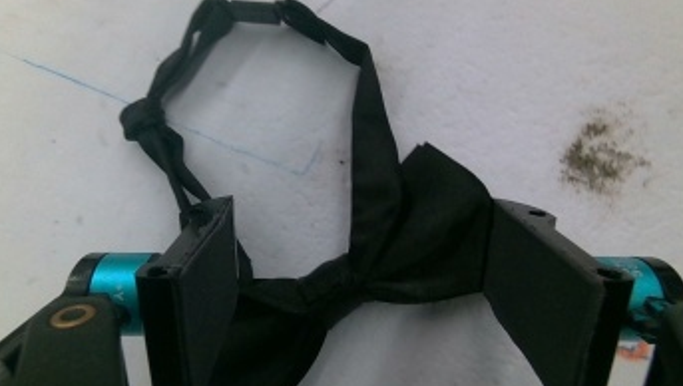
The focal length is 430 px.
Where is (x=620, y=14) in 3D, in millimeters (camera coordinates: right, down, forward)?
(87, -56, 140)

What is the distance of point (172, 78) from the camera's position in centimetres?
14.7

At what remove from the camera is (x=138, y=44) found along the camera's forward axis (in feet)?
0.513

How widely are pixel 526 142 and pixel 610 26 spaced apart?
47 millimetres

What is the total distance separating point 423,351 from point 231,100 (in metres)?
0.099

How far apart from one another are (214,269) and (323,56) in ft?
0.297

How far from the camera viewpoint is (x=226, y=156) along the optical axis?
14.0cm

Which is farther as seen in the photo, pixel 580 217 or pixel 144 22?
pixel 144 22

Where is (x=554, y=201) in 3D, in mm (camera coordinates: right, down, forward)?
(60, 3, 126)

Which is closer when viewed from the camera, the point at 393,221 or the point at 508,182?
the point at 393,221

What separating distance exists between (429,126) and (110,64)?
11.7cm

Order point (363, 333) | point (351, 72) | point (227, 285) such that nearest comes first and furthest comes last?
1. point (227, 285)
2. point (363, 333)
3. point (351, 72)

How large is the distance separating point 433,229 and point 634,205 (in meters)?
0.066

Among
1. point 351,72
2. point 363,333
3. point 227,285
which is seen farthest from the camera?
point 351,72

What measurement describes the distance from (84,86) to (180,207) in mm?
67

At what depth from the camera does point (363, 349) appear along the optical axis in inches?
4.67

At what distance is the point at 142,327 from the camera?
7.1 cm

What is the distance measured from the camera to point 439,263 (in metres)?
0.098

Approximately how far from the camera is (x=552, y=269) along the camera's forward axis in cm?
7.5

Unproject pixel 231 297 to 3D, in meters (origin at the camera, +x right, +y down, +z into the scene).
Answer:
(-0.024, 0.023, 0.092)

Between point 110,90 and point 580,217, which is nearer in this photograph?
point 580,217

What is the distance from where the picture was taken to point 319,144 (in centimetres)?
13.7

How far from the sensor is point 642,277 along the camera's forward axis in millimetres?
76
